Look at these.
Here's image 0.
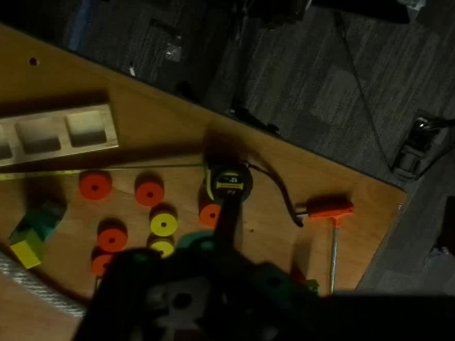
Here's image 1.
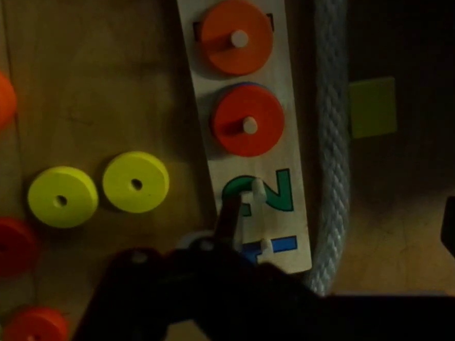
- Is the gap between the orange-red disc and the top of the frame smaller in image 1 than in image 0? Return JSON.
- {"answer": "yes"}
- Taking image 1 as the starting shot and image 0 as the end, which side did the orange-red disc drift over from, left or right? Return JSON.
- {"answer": "right"}
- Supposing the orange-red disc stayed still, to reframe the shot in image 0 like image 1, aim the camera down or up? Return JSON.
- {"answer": "down"}
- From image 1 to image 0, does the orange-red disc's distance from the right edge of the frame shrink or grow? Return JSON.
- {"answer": "grow"}
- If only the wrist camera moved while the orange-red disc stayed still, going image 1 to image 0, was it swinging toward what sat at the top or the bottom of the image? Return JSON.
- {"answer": "the top"}
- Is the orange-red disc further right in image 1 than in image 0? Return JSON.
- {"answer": "yes"}
